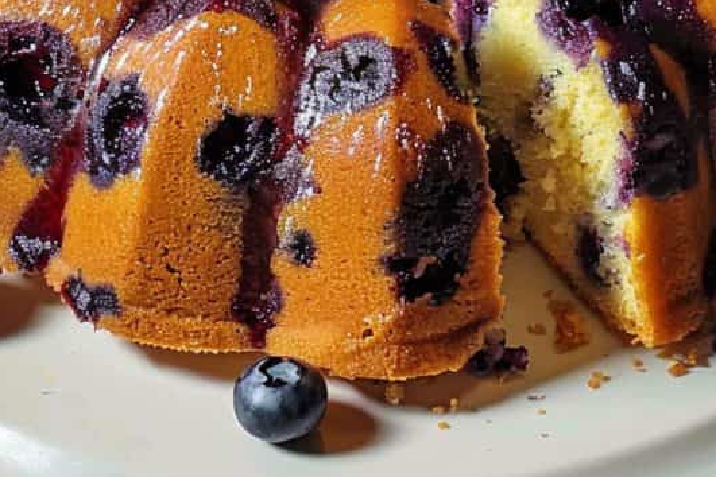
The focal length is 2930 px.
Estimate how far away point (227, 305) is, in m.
0.546
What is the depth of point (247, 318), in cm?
54.8
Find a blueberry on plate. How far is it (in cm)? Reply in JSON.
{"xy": [279, 399], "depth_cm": 52.1}
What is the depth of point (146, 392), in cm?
53.8
